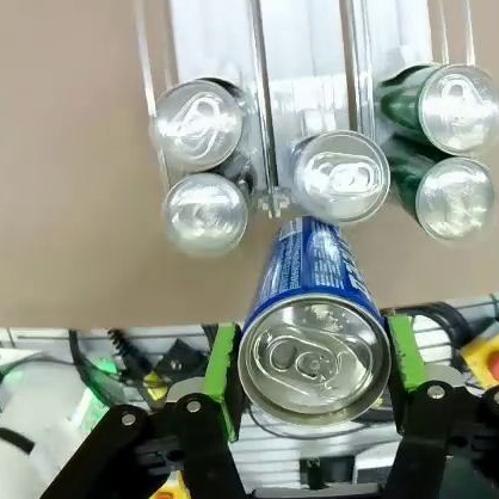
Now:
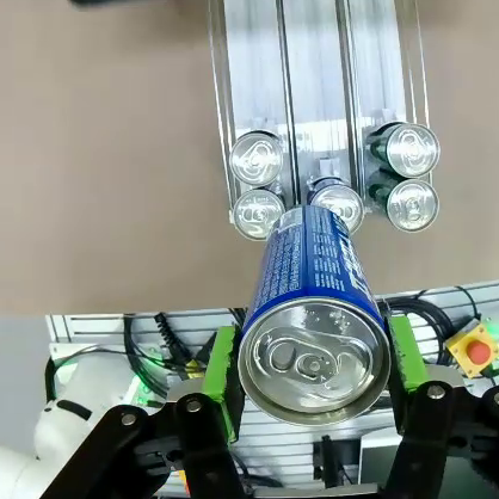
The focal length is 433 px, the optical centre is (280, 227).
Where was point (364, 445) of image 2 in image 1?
[358, 466]
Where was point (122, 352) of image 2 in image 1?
[69, 362]
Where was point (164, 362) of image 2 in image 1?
[118, 374]
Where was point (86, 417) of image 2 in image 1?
[28, 449]
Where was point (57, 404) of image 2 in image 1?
out of view
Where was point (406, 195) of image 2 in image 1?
[447, 180]
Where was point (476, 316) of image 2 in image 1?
[498, 318]
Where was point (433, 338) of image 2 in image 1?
[446, 343]
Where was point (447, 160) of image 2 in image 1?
hidden
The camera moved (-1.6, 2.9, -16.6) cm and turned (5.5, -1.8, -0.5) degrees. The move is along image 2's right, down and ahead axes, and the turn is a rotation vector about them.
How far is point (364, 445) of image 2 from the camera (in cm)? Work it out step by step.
Match in image 1: (358, 466)
Lens distortion: too large to triangulate
Estimated depth: about 72.8 cm
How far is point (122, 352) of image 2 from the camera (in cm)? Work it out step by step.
Match in image 1: (69, 362)
Lens distortion: too large to triangulate
Estimated depth: about 74.3 cm
